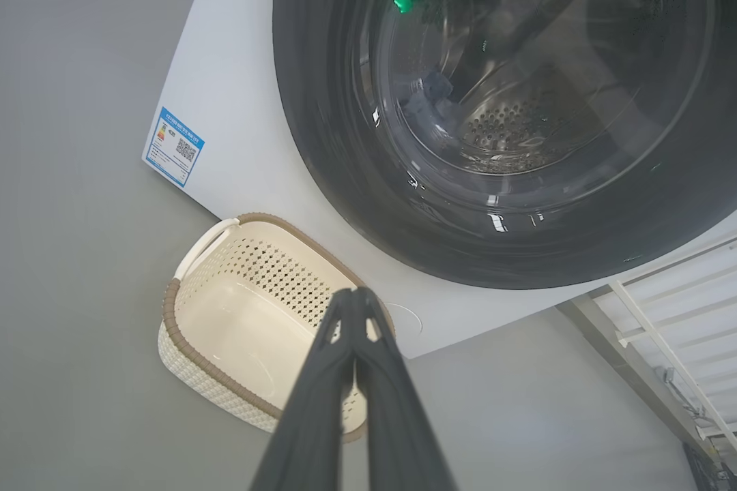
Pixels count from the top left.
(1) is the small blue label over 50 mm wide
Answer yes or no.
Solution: Yes.
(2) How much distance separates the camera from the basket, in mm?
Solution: About 511 mm.
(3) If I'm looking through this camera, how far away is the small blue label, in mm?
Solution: About 440 mm.
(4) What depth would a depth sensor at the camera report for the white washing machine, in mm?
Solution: About 362 mm.
